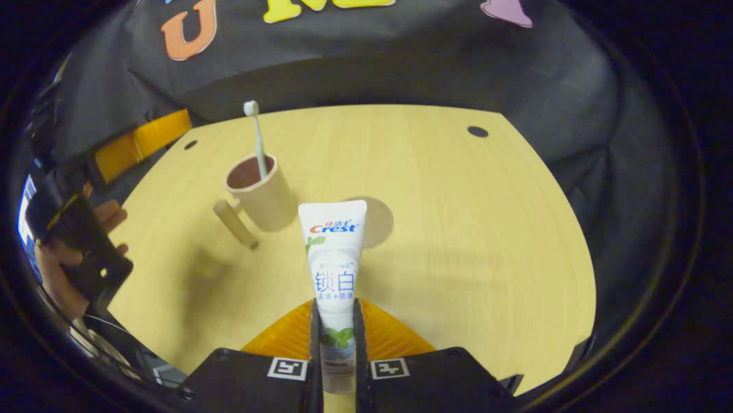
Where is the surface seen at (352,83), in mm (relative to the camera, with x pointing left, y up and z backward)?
(27, 372, -505)

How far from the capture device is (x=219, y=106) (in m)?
0.54

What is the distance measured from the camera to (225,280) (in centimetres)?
24.7

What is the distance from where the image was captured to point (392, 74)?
1.561ft

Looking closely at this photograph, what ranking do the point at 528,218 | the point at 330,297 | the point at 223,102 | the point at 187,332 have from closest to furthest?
the point at 330,297, the point at 187,332, the point at 528,218, the point at 223,102

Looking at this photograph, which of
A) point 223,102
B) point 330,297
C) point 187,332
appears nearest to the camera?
point 330,297

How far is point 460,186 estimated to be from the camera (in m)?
0.35

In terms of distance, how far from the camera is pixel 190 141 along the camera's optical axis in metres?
0.54

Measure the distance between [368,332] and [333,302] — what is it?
0.04 meters

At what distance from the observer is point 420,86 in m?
0.50

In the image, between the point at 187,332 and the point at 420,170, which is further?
the point at 420,170

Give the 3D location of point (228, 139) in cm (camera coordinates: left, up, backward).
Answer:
(38.3, 21.7, -50.7)

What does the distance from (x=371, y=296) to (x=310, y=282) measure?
0.253 ft

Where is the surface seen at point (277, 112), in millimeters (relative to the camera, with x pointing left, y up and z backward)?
(268, 330, -587)

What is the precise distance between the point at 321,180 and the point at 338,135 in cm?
16.5

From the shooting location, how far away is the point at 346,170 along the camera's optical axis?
0.39 meters

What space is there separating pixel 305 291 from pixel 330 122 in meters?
0.45

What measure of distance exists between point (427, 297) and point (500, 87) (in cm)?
60.5

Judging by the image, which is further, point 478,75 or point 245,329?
point 478,75

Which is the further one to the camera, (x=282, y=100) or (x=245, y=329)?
(x=282, y=100)

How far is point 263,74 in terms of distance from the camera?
0.46m

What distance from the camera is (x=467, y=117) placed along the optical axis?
0.52 m

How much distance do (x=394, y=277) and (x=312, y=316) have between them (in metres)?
0.15
